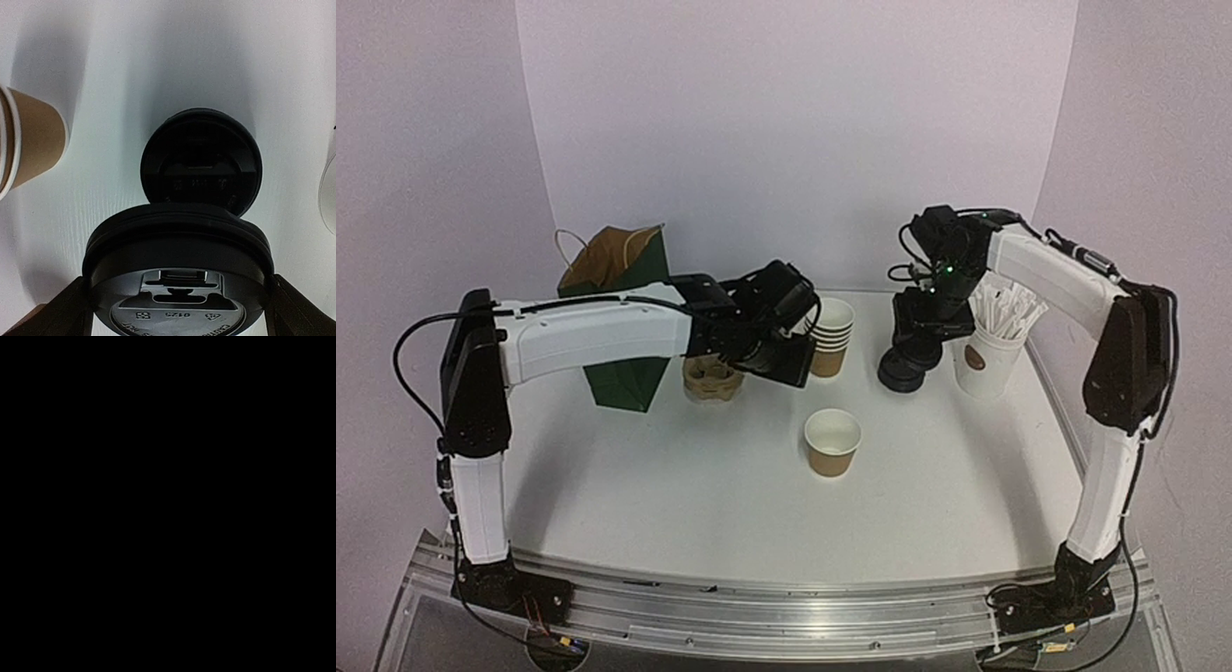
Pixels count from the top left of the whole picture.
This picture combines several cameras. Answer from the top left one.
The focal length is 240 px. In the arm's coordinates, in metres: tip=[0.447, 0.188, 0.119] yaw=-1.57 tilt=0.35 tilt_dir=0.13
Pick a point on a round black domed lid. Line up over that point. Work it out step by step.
Round black domed lid: pixel (179, 269)
Going straight down, the gripper lands at: (178, 291)
Gap right in the picture ≈ 0.002 m
Gap up in the picture ≈ 0.024 m
Picture right, in the arm's axes = (cos(yaw), sin(yaw)) = (cos(-1.57), sin(-1.57)) = (0.001, -1.000)
Picture up, in the arm's axes = (-sin(yaw), cos(yaw)) = (1.000, 0.001)
Move = gap right * picture right + gap up * picture up = 0.002 * (0.001, -1.000) + 0.024 * (1.000, 0.001) = (0.024, -0.002) m
Goal = tip + move = (0.447, 0.188) + (0.024, -0.002) = (0.471, 0.186) m
Length of the move = sqrt(0.024^2 + (-0.002)^2) = 0.024 m
Lined up before moving (within 0.02 m)? 0.024 >= 0.02, so no
